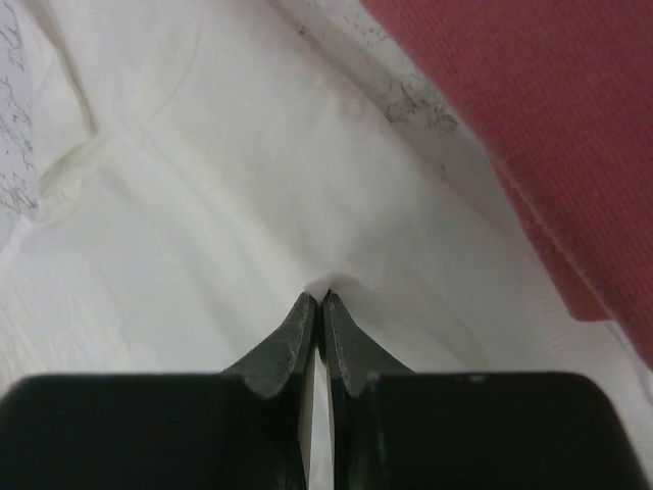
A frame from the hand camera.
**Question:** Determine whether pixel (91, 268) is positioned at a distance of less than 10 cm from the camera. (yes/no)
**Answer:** no

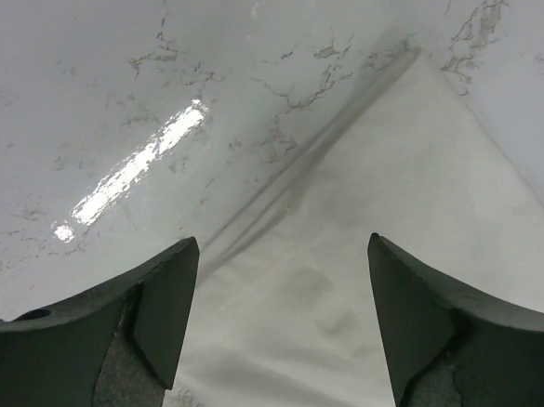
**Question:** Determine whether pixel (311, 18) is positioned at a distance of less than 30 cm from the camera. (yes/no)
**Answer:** yes

